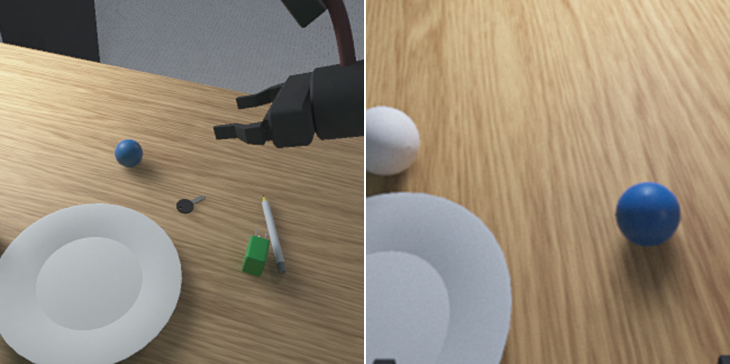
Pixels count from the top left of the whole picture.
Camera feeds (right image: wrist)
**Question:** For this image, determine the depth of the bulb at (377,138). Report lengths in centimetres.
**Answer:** Approximately 38.0 centimetres.

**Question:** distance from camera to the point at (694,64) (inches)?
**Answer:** It's about 17.0 inches away.

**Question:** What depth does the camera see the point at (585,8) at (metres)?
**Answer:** 0.525 metres from the camera.

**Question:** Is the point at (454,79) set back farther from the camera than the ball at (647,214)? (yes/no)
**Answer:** Yes

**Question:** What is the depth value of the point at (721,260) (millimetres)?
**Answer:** I'd say 308 millimetres.

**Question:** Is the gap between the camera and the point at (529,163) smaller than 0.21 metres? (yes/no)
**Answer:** No

